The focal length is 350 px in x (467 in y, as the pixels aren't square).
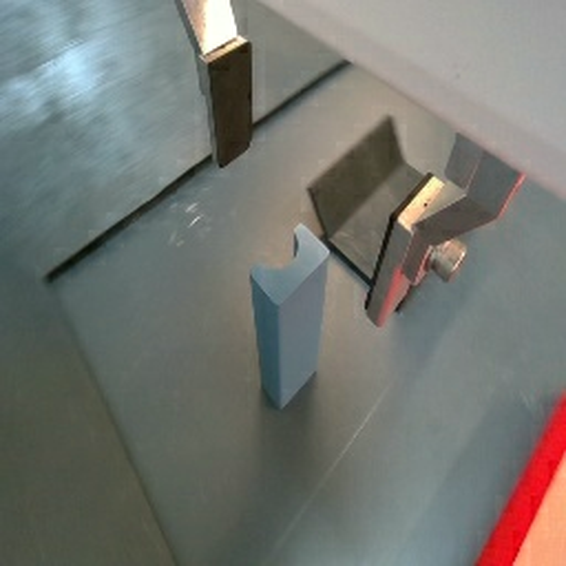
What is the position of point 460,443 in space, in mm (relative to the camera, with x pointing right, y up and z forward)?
(125, -81, 233)

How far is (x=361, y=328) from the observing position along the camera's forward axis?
277 millimetres

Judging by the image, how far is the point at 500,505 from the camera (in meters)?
0.216

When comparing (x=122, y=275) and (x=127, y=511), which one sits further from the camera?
(x=122, y=275)

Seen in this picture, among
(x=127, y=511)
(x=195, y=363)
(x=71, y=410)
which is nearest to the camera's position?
(x=127, y=511)

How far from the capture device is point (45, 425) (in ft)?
0.675

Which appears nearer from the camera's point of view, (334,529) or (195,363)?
(334,529)

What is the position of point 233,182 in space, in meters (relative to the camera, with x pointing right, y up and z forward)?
(-0.045, 0.080, 0.361)

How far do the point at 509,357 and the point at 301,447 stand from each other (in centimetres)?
16.8

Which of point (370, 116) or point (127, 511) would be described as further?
point (370, 116)

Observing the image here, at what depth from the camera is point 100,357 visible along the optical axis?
0.270m

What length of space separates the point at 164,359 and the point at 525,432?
0.262 metres

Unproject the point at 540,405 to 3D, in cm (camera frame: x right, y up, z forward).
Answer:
(18.8, -6.4, 24.4)

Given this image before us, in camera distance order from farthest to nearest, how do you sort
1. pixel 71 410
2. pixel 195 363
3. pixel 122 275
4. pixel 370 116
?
pixel 370 116 > pixel 122 275 > pixel 195 363 > pixel 71 410

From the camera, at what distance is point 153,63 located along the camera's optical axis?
1.119 ft

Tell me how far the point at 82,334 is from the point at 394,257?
26.2cm

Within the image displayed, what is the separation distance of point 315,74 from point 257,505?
378 millimetres

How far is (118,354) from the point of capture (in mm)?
271

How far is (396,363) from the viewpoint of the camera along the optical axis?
0.860ft

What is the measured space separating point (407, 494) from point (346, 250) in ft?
0.497

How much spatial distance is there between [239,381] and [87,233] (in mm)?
178

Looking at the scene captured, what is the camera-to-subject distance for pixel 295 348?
0.209 meters

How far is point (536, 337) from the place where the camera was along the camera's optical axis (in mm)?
270
